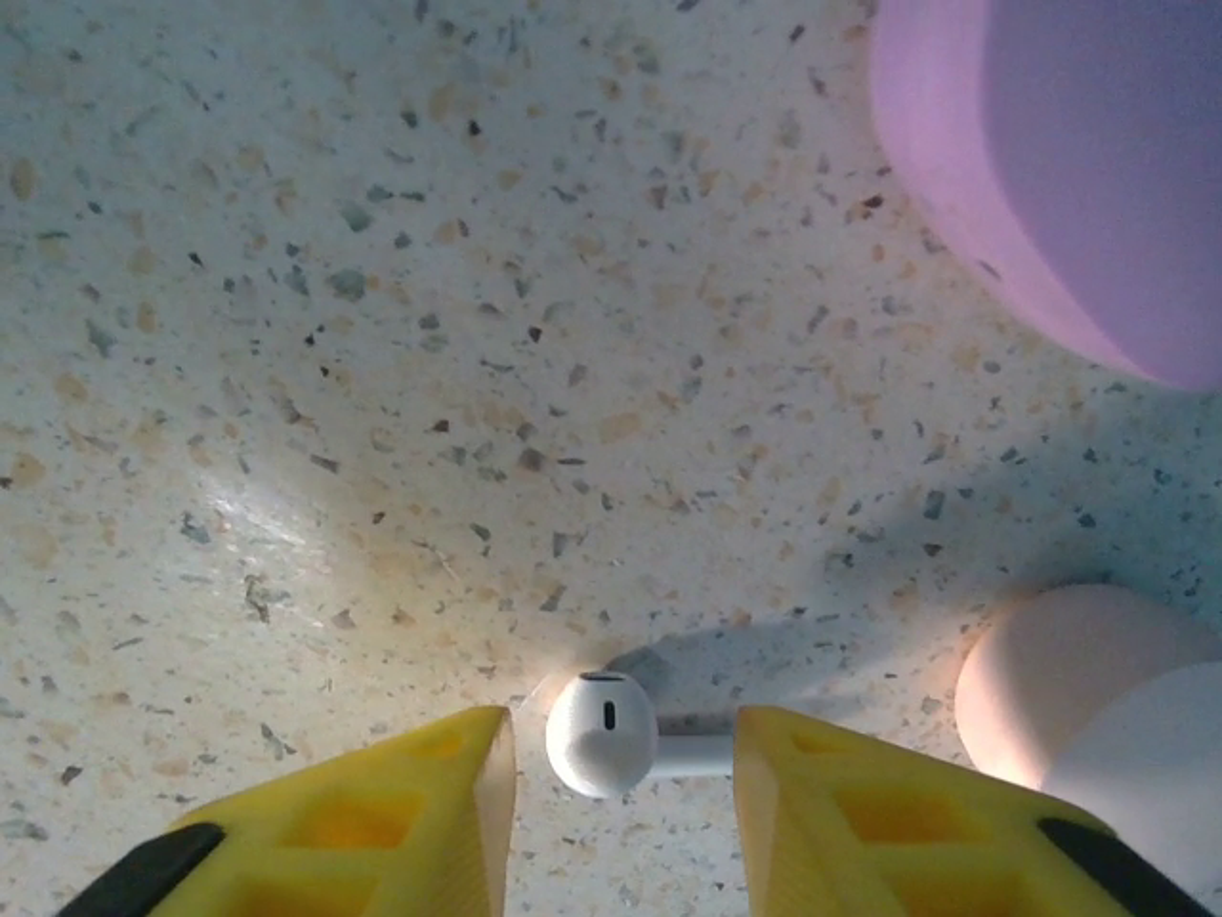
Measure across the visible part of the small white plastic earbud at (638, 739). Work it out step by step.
True span ≈ 1.4 cm
Opposite edges: (638, 682), (638, 784)
Span in the image = 784 - 682 = 102 px
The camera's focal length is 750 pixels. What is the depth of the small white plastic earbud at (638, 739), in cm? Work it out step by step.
Distance from the camera = focal length * true span / span in the image = 750 * 1.4 / 102 = 10.3 cm
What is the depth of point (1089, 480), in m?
0.11
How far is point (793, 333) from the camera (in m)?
0.09
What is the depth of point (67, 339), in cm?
7.7
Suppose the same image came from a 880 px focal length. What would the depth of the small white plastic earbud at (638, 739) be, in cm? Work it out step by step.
Distance from the camera = focal length * true span / span in the image = 880 * 1.4 / 102 = 12.1 cm
